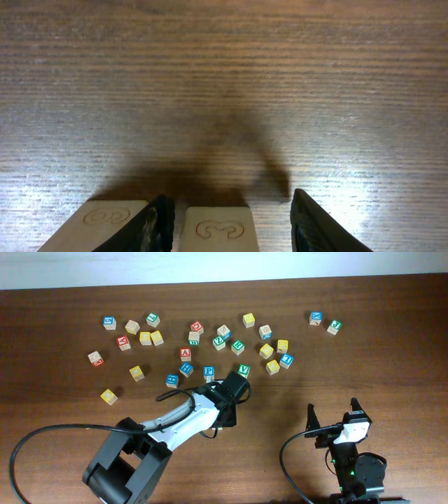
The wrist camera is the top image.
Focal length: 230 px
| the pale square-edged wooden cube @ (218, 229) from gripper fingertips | 1.2 cm |
